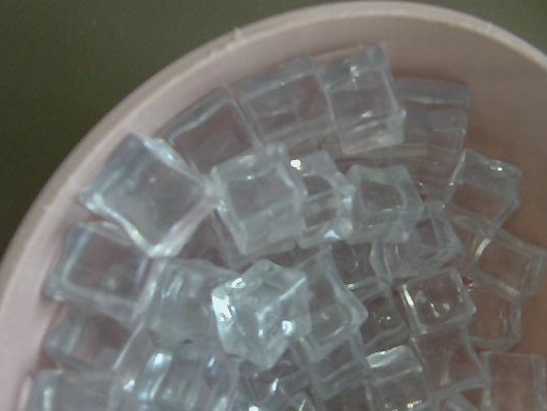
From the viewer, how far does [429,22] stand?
0.137 meters

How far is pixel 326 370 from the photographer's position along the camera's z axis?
0.173 m

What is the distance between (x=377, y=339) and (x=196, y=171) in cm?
9.4

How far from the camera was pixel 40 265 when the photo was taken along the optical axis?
0.389 ft

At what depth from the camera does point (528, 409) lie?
17.4cm

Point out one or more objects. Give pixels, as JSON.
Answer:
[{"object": "ice", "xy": [263, 310]}]

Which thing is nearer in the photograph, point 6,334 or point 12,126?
point 6,334

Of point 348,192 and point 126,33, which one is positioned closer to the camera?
point 348,192

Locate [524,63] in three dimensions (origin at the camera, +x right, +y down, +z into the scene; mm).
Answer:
(73, -41, 134)

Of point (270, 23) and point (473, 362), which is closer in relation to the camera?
point (270, 23)

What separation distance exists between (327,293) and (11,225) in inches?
4.74

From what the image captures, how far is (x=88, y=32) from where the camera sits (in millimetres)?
184

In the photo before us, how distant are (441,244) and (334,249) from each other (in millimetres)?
40

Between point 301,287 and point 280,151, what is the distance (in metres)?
0.047

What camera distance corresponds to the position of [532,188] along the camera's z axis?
16.2 cm

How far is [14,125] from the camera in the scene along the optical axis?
0.591ft

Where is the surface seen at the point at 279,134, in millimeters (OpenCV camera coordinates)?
(2, -22, 151)

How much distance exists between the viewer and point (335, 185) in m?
0.165
